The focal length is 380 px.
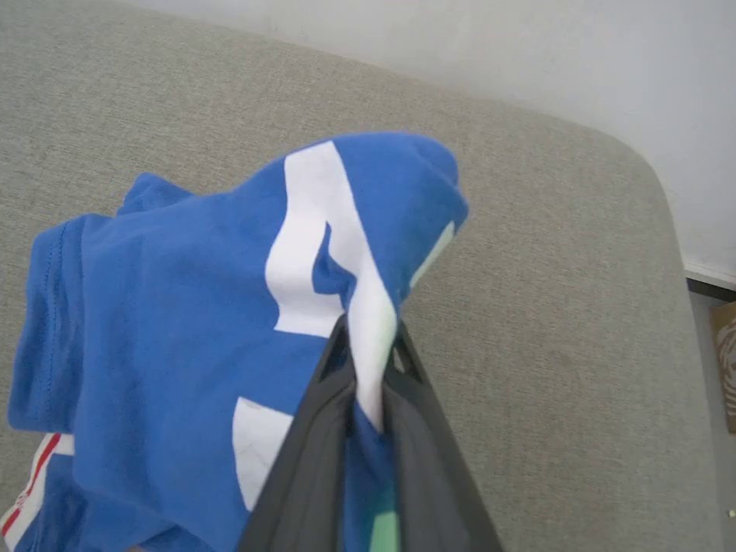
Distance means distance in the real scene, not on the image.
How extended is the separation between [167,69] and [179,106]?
4.6 cm

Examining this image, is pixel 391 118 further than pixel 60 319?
Yes

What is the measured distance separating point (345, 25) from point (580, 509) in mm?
513

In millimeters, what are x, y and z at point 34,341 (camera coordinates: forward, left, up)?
(184, 167, -33)

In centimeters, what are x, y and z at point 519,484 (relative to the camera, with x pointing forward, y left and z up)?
(21.3, -9.0, -12.4)

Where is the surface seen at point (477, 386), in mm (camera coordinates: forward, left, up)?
(231, -68, -69)

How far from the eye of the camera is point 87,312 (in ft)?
0.548

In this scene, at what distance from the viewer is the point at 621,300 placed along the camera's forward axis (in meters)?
0.289

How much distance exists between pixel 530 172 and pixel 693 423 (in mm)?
231

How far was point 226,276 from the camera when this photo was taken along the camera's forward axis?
145 mm

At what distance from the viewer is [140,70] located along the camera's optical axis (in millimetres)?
304

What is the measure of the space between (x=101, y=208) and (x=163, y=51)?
0.166 metres

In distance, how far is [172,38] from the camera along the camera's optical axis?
13.12 inches

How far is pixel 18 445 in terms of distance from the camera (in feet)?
0.586

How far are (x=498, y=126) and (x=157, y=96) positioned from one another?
284mm

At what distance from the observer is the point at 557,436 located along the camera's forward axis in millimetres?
229

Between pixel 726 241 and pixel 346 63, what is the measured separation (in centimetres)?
67.6

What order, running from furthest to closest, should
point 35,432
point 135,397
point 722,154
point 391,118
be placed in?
point 722,154, point 391,118, point 35,432, point 135,397

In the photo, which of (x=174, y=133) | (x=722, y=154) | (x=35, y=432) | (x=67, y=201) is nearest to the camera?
(x=35, y=432)

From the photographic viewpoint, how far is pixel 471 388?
230mm

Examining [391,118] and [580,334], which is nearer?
[580,334]

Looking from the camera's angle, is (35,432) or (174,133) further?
(174,133)

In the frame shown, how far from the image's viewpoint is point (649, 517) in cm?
22.1
